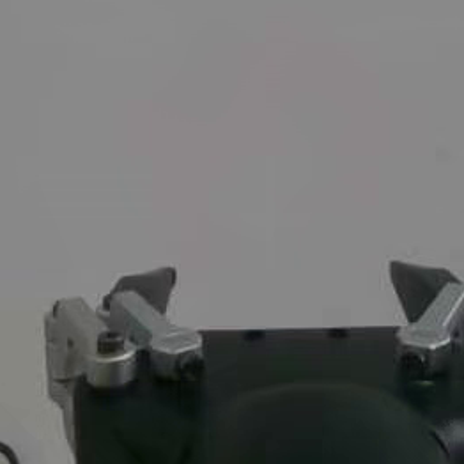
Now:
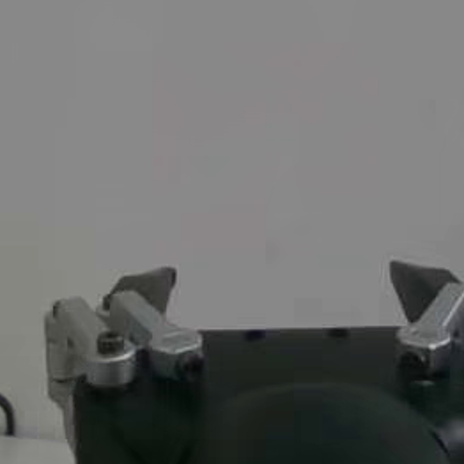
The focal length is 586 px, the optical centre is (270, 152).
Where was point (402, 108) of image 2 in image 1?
[408, 156]
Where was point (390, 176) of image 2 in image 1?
[397, 224]
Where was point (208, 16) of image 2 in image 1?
[215, 66]
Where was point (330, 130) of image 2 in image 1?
[336, 178]
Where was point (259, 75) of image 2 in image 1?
[265, 123]
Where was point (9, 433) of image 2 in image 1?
out of view
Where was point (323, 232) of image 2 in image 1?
[329, 281]
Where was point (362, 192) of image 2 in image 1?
[368, 240]
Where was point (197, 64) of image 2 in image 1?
[204, 113]
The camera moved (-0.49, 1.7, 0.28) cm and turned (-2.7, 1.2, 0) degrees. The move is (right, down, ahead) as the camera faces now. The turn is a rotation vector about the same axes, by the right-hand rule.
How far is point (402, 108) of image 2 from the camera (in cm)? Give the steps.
Same point in image 1: (408, 156)
Lens distortion: small
Corrected for the turn = (408, 156) rotated by (2.7, -1.2, 0) degrees = (395, 128)
Shift in y = 128 - 108 = 20 px
Pixels from centre = 128 - 152 = -24 px
Depth = (focal length * move down - pixels from centre * move ahead) / shift = (586 * 1.7 - (-24) * 0.28) / 20 = (996.2 - (-6.72)) / 20 = 1002.92 / 20 = 50.1 cm
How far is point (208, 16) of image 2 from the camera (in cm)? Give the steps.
Same point in image 1: (215, 66)
Lens distortion: small
Corrected for the turn = (215, 66) rotated by (2.7, -1.2, 0) degrees = (202, 37)
Shift in y = 37 - 16 = 21 px
Pixels from centre = 37 - 152 = -115 px
Depth = (focal length * move down - pixels from centre * move ahead) / shift = (586 * 1.7 - (-115) * 0.28) / 21 = (996.2 - (-32.2)) / 21 = 1028.4 / 21 = 49.0 cm
